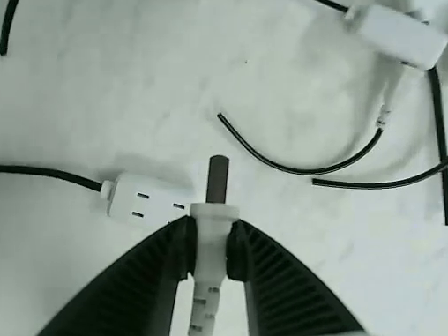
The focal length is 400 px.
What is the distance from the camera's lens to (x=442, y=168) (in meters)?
0.27

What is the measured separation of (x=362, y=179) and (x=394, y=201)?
0.092 feet

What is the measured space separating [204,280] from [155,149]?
141 millimetres

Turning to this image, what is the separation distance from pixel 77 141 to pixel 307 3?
0.17 m

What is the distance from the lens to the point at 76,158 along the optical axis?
253 millimetres

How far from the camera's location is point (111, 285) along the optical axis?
0.324 feet

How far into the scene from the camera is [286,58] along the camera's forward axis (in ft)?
0.83

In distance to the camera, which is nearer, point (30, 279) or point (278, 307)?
point (278, 307)

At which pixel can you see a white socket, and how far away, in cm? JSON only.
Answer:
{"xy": [143, 199], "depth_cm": 25.6}

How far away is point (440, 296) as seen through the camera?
29.4 centimetres

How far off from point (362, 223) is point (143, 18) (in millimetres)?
197

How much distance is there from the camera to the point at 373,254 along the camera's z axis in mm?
283

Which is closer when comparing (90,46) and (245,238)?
(245,238)

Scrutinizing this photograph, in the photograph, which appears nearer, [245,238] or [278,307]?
[278,307]

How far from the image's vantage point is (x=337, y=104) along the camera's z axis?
0.859ft

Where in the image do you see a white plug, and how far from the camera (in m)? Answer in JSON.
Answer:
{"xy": [207, 258], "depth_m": 0.131}

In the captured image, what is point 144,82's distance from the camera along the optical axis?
0.817 ft

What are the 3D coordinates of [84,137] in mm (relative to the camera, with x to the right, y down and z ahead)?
(-88, -19, 251)

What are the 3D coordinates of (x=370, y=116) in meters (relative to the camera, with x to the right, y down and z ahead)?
(0.096, -0.034, 0.265)
